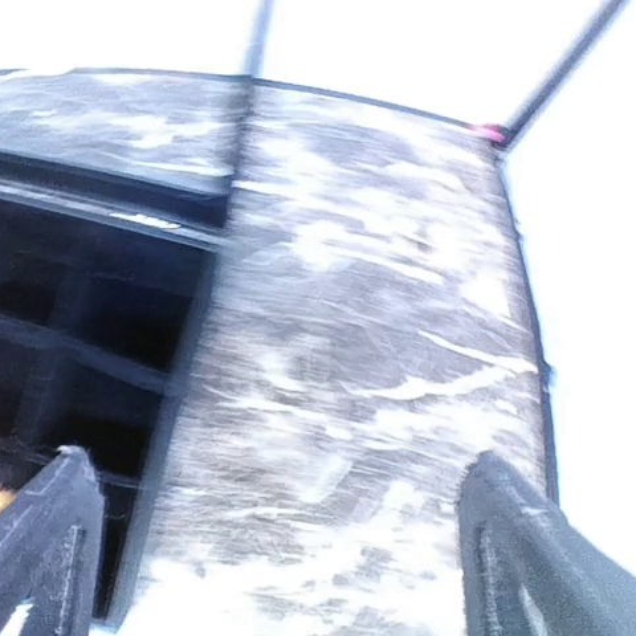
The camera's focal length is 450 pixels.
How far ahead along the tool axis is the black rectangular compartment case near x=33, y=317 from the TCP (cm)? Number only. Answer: 19
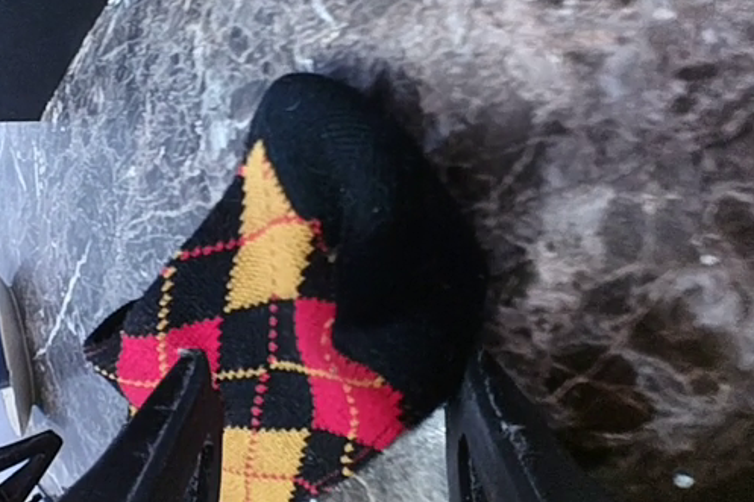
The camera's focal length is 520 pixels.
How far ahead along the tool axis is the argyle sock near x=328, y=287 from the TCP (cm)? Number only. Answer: 2
